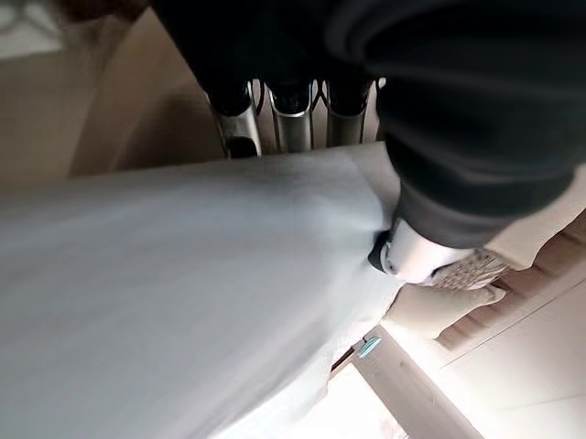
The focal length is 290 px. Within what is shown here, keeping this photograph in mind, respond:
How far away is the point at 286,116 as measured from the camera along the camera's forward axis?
0.447 ft

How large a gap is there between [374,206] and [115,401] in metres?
0.14

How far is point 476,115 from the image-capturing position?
6.8 centimetres

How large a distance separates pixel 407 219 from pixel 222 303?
0.269ft

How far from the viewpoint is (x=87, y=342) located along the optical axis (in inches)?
3.73

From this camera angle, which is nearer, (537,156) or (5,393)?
(537,156)

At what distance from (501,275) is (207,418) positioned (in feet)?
3.93

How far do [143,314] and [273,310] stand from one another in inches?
1.96

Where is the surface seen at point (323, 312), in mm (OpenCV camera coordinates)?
(12, 37, 139)

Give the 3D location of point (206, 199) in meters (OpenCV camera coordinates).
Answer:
(-0.040, -0.015, 0.122)

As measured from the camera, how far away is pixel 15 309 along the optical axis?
0.299 feet

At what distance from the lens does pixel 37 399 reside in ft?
0.32

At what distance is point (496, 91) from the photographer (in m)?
0.06

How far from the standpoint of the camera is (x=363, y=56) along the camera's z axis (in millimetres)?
77

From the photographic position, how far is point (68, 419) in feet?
0.36

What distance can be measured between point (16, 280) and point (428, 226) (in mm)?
145

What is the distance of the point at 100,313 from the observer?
99 millimetres

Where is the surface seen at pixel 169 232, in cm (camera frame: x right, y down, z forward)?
(-5.2, -0.1, 11.5)

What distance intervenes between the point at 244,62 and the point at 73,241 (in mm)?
88

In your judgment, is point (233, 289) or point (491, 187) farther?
point (233, 289)

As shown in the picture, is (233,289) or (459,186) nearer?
(459,186)
